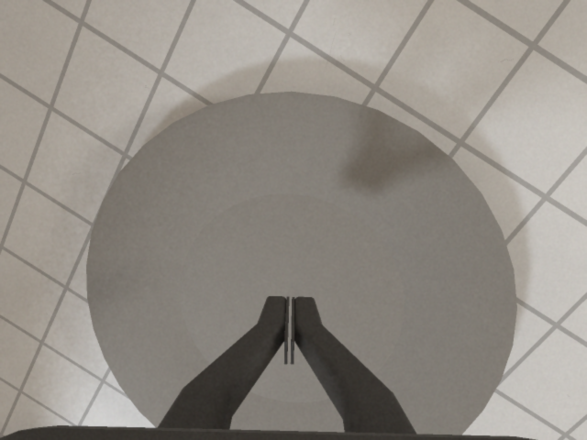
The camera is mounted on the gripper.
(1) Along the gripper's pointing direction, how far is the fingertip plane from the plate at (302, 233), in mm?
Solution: Roughly 57 mm ahead of the tips.
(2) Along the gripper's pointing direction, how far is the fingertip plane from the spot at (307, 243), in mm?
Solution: Roughly 56 mm ahead of the tips.
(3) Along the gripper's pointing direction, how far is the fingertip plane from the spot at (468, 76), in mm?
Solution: Roughly 58 mm ahead of the tips.
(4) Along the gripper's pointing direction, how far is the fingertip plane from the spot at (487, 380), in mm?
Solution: Roughly 23 mm ahead of the tips.
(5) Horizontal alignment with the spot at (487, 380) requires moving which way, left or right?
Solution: I'd say right.
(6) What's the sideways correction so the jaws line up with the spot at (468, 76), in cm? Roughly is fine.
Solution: 8 cm right, more or less.
